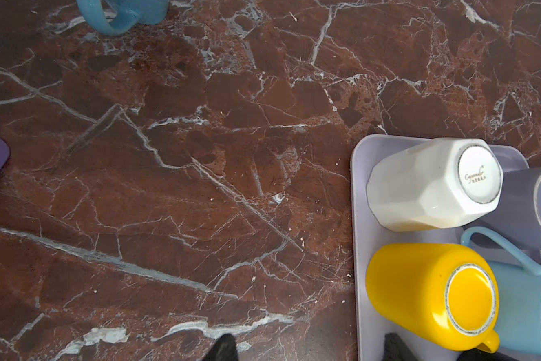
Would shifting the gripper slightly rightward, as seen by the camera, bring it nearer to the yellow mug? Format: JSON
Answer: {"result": "yes"}
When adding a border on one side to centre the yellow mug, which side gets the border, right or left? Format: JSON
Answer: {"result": "right"}
